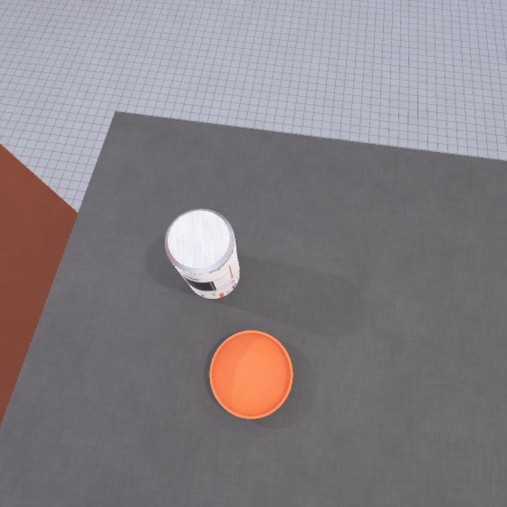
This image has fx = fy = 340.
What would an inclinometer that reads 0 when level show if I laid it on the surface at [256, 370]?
0 degrees.

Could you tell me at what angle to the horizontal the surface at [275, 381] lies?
26 degrees.

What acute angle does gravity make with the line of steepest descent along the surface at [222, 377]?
58 degrees.

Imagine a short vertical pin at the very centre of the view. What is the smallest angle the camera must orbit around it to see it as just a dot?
19 degrees.

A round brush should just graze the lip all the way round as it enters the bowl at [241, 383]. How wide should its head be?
3.4 inches.

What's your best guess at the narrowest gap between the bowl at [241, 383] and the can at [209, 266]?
2.0 inches.

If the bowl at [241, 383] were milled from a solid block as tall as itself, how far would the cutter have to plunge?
0.8 inches.

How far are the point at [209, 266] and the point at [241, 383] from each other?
6.3 inches.

